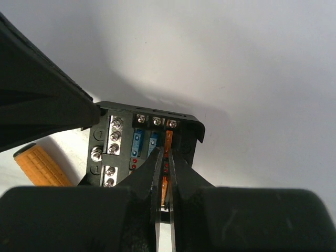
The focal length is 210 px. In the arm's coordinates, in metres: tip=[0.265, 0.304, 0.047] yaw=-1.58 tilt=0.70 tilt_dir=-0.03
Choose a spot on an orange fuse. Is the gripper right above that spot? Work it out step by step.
Orange fuse: at (168, 139)
Where the gripper would land: (162, 147)
Gap right in the image: about 0.005 m
Gap up in the image: about 0.007 m
Image right, in the arm's axes = (cos(yaw), sin(yaw)) = (cos(-1.58), sin(-1.58)) = (-0.009, -1.000)
Image up, in the arm's axes = (-sin(yaw), cos(yaw)) = (1.000, -0.009)
Move = gap right * image right + gap up * image up = 0.005 * (-0.009, -1.000) + 0.007 * (1.000, -0.009) = (0.007, -0.005) m
New position = tip + move = (0.265, 0.304) + (0.007, -0.005) = (0.272, 0.299) m
Distance to move = sqrt(0.007^2 + (-0.005)^2) = 0.009 m
Lined up (within 0.02 m)? 0.009 < 0.02, so yes
